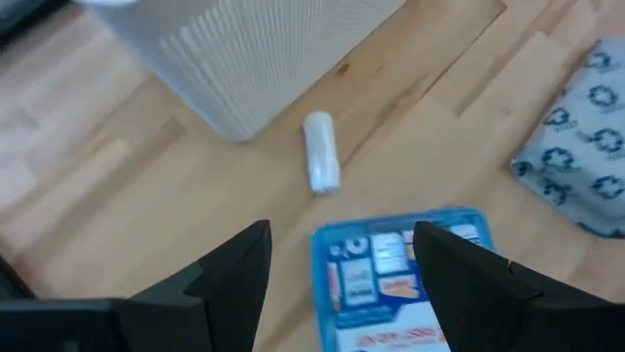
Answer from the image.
For a straight-on approach to the blue packet, what lateral and vertical repositioning does the gripper need first?
A. 4.2 cm left, 14.8 cm down B. 4.2 cm right, 14.8 cm up C. 4.2 cm right, 14.8 cm down D. 4.2 cm left, 14.8 cm up

C

I'd like the distance from the camera to the patterned pouch.
A. 56.0 cm B. 17.0 cm C. 9.4 cm D. 30.9 cm

D

Lateral offset, tool tip to the patterned pouch?
A. 24.1 cm left B. 24.1 cm right

B

In the direction the fingers point, how far is the blue packet ahead of the jaws?
A. 19.9 cm B. 6.8 cm C. 11.6 cm D. 34.2 cm

C

